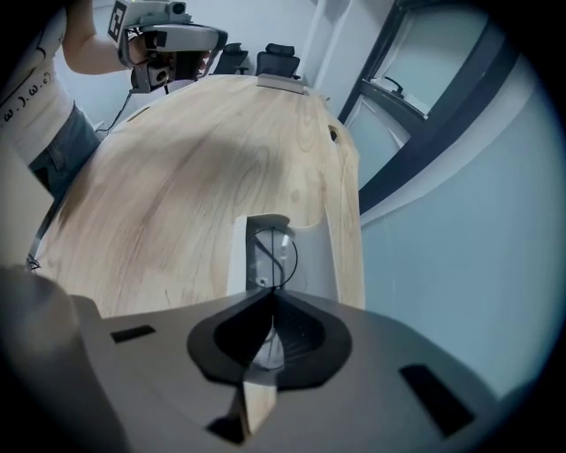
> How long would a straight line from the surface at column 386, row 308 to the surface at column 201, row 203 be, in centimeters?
67.6cm.
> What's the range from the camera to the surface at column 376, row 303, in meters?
0.449m.
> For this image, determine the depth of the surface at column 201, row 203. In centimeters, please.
15.6cm.
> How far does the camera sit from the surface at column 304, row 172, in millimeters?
211mm.
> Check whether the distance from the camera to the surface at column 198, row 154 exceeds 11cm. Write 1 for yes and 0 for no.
1
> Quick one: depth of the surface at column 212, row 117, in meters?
0.241m.
